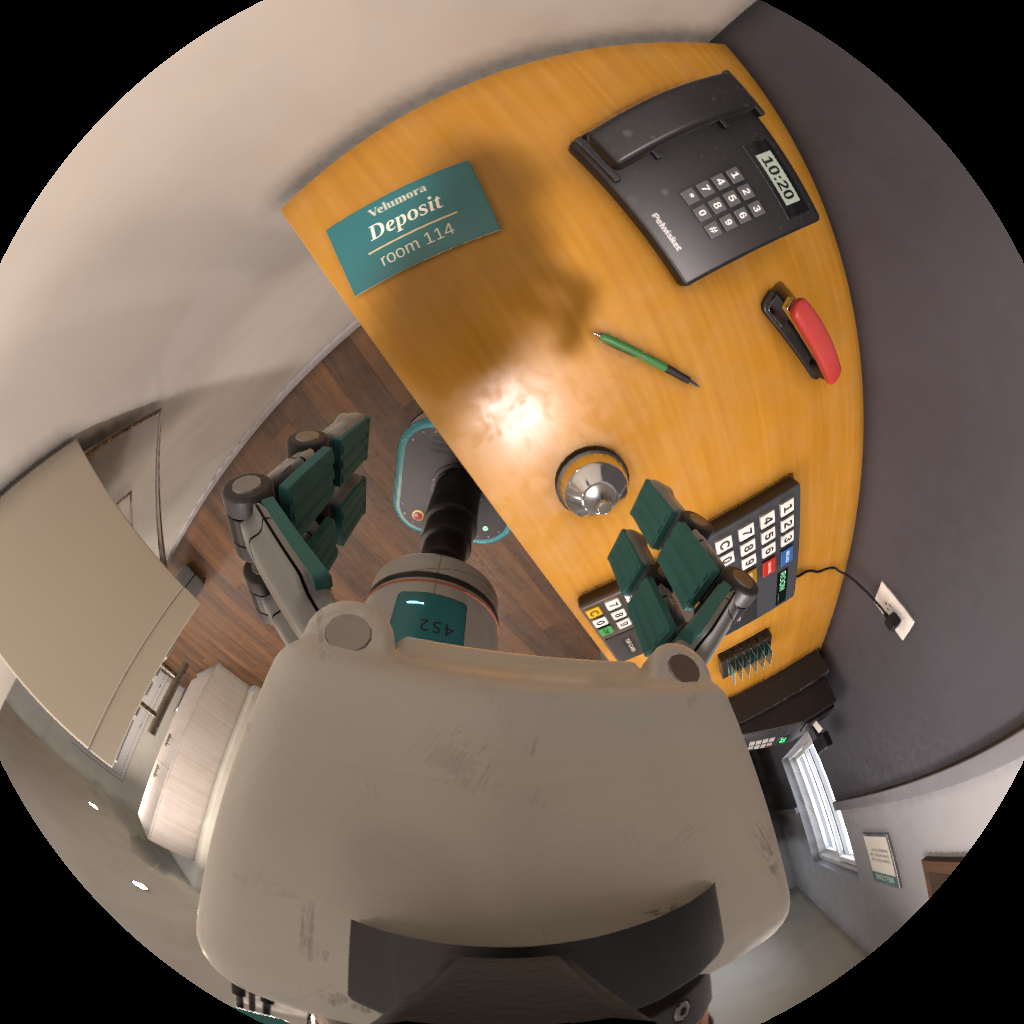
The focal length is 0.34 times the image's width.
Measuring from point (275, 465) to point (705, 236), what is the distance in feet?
5.56

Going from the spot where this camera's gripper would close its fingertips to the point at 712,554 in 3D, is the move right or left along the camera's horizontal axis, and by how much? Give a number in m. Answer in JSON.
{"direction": "right", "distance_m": 0.073}

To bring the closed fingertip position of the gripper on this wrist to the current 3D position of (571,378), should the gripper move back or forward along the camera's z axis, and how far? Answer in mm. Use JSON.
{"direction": "forward", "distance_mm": 188}

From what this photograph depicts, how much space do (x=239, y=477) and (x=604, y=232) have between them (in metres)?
0.36

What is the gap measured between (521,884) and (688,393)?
0.42m

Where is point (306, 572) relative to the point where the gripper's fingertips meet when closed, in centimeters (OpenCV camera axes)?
(-3.5, 1.9, -9.2)

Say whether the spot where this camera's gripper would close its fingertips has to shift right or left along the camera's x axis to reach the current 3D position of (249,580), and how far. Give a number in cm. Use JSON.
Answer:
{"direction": "left", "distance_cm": 7.2}

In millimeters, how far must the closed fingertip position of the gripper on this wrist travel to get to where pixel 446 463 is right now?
1031

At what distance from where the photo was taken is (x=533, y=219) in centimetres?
24.5

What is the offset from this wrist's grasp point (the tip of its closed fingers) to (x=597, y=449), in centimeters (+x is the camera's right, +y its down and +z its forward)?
(9.9, -6.2, 22.0)

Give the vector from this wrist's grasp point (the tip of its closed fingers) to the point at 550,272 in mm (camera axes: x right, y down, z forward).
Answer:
(42, -225, 127)

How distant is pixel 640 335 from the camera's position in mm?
310

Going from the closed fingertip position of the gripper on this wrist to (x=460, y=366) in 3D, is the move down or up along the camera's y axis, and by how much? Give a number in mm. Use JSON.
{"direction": "up", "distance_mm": 141}

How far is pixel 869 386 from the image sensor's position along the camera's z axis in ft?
0.98

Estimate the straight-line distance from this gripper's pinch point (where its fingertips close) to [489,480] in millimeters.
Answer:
254

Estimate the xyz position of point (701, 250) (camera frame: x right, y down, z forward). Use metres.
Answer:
(0.186, -0.256, 0.231)

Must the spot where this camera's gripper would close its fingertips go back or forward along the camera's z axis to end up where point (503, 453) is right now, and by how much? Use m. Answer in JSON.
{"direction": "forward", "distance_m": 0.233}

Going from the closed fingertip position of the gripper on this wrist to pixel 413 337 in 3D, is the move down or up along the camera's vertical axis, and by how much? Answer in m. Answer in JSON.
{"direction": "up", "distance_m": 0.169}

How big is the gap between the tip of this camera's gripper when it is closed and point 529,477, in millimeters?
254

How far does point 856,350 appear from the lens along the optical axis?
0.28 meters
